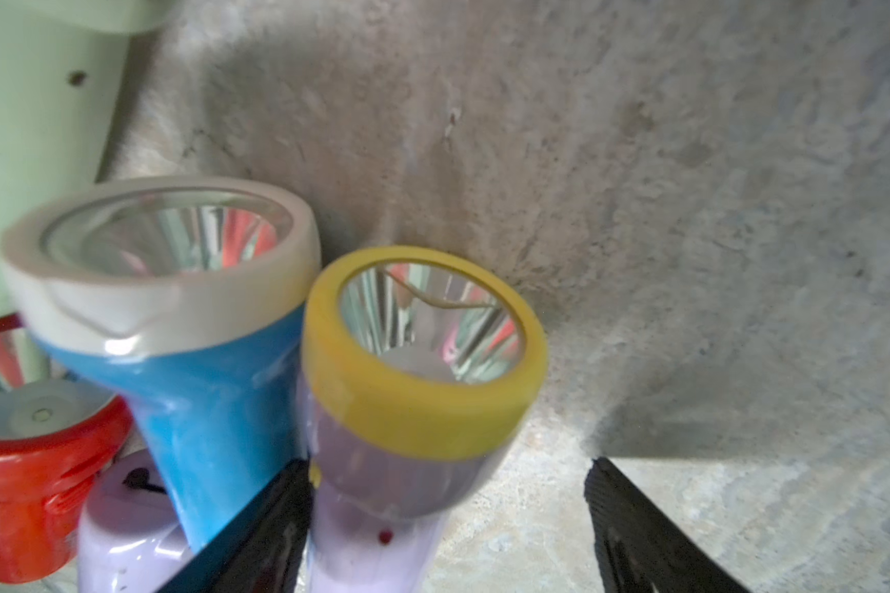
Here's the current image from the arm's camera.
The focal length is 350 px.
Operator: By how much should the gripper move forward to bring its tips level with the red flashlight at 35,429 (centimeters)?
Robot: 0.9
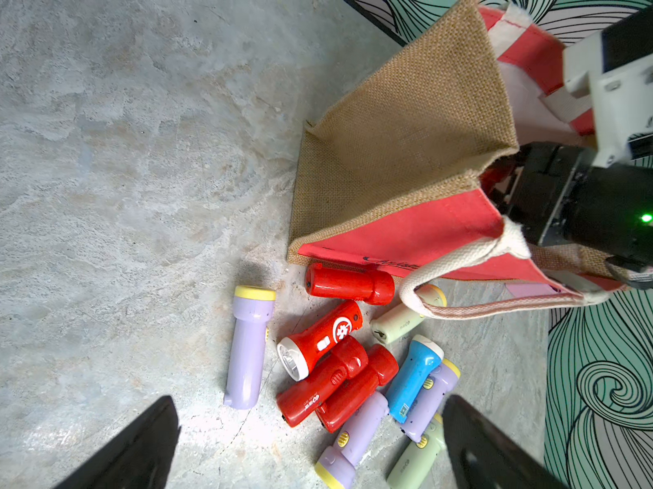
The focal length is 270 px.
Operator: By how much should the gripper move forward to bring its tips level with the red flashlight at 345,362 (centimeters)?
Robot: 18.0
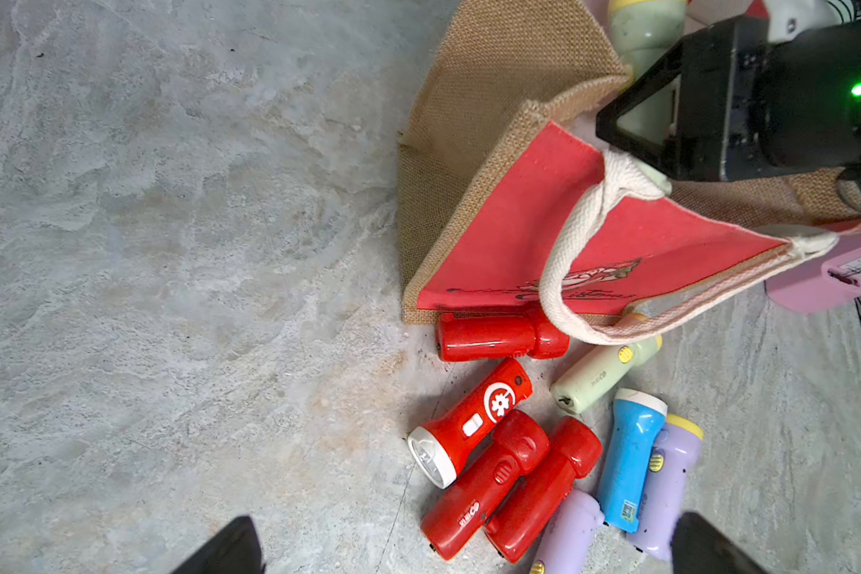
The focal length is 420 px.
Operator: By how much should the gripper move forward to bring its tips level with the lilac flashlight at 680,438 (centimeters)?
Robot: 23.8
